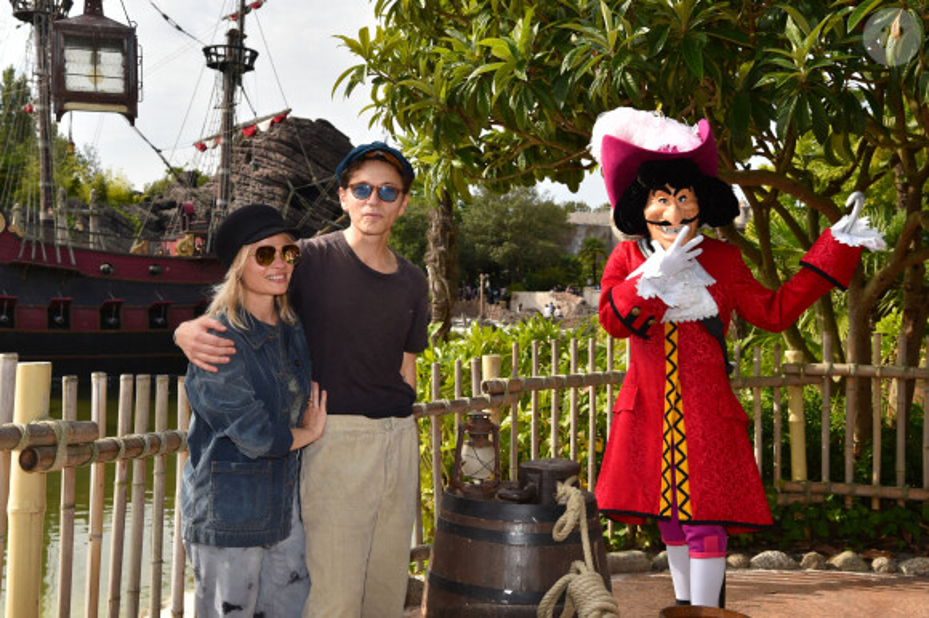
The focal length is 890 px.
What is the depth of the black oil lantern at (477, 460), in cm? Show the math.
Endpoints: (485, 412), (472, 497)
Actual size ~ 28.2 cm
Size in the image = sqrt((485 - 472)**2 + (497 - 412)**2) = 86 px
Depth = focal length * actual size / size in the image = 890 * 28.2 / 86 = 291.8 cm
